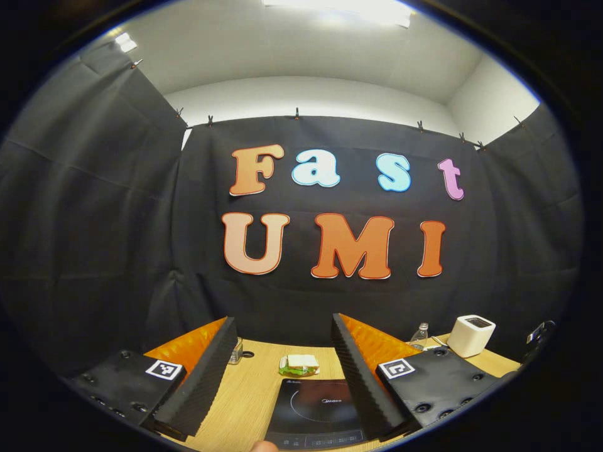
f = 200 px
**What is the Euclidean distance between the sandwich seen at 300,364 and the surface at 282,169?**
That's roughly 96.9 cm.

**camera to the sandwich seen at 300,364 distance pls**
Depth: 50.7 cm.

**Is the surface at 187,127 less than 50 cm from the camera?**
No

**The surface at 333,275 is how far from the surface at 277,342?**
Best guess: 44.8 cm.

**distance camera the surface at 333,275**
Around 84.8 cm.

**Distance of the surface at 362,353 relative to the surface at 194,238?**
Roughly 100.7 cm in a straight line.

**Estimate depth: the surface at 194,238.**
It's roughly 91.2 cm from the lens.

